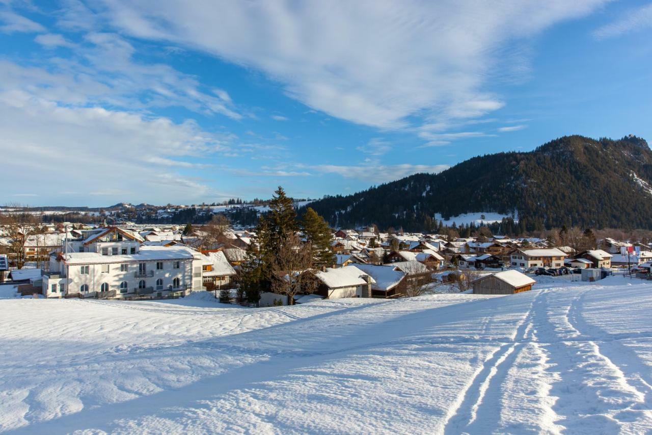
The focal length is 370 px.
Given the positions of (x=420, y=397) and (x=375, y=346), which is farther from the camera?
(x=375, y=346)

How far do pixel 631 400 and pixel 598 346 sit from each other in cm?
401

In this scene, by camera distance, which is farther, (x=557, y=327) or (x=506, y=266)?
(x=506, y=266)

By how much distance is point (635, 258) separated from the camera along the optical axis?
7625cm

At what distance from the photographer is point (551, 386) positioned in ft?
20.9

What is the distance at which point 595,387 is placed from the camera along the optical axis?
20.0 feet

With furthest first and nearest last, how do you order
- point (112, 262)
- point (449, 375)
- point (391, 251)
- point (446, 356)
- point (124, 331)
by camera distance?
point (391, 251)
point (112, 262)
point (124, 331)
point (446, 356)
point (449, 375)

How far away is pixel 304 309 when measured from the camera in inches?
947

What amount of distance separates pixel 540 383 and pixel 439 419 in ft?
8.30

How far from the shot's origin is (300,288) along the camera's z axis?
32312mm

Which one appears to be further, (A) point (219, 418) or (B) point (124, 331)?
(B) point (124, 331)

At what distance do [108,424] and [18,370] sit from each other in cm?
794

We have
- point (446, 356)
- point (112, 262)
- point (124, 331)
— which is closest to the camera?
point (446, 356)

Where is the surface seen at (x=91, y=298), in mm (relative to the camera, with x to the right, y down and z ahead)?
(-20369, 6989, 32031)

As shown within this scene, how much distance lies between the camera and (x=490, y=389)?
625 cm

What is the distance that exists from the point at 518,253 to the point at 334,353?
2957 inches

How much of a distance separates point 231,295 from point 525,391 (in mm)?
32828

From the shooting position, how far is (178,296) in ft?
119

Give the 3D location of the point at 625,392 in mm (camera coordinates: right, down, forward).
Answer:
(4646, 2712, 5727)

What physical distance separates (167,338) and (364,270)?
2787 cm

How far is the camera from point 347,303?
1049 inches

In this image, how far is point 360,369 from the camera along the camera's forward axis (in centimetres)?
818

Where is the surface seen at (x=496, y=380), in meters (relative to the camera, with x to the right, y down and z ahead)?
(3.12, 2.98, 6.73)
